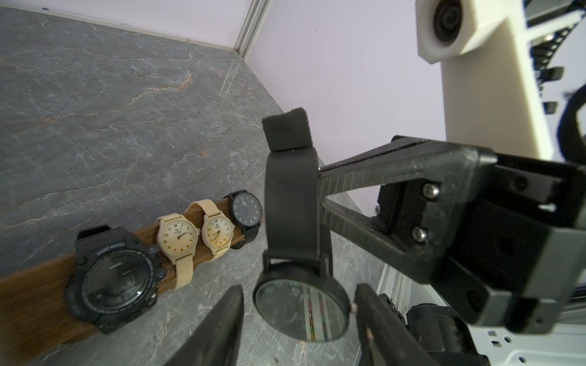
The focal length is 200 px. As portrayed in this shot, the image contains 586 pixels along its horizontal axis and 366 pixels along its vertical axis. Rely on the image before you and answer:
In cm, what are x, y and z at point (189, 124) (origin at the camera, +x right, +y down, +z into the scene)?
(-19.5, -9.6, 37.7)

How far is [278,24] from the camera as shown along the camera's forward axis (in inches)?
23.48

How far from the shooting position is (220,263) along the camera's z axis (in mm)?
280

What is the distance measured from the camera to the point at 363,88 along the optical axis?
52.2cm

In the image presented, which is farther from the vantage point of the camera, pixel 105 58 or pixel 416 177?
pixel 105 58

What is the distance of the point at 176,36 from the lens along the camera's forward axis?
52.2 centimetres

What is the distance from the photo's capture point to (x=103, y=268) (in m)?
0.14

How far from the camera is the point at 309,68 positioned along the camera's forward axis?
58.1 centimetres

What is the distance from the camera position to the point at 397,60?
47.0 cm

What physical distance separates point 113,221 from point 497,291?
1.057ft

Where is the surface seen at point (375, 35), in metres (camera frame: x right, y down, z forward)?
(0.187, -0.317, 0.480)

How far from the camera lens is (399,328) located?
2.67 inches

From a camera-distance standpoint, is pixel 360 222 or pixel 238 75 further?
pixel 238 75

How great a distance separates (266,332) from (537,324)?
27.3cm

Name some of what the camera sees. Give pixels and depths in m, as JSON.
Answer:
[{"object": "black watch", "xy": [299, 308], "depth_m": 0.081}]

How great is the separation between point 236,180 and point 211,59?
0.35 m

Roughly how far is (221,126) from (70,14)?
0.29 metres

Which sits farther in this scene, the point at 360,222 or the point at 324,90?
the point at 324,90
